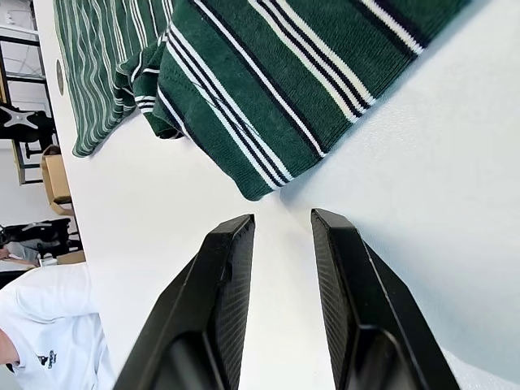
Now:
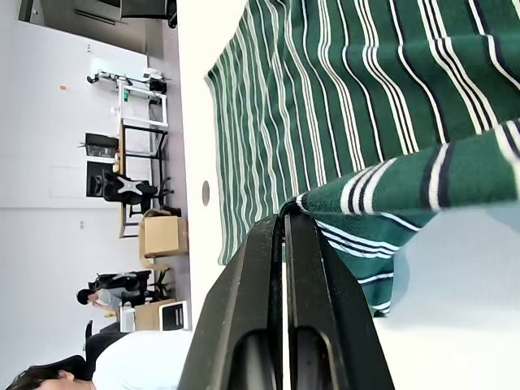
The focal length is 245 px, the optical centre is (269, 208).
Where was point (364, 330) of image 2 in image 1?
on the gripper
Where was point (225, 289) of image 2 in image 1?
on the gripper
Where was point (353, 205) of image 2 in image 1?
moved
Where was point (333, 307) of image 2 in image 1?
on the gripper
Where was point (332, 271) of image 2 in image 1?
on the gripper
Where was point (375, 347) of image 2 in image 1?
on the gripper
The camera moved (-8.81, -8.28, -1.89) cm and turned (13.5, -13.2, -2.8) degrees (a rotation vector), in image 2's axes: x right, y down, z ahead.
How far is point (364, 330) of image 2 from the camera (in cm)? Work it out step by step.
In image 1: it moves with the camera, so can't triangulate
Estimated depth ≈ 5.4 cm
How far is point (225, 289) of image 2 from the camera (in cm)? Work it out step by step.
In image 1: it moves with the camera, so can't triangulate
Estimated depth ≈ 6.3 cm
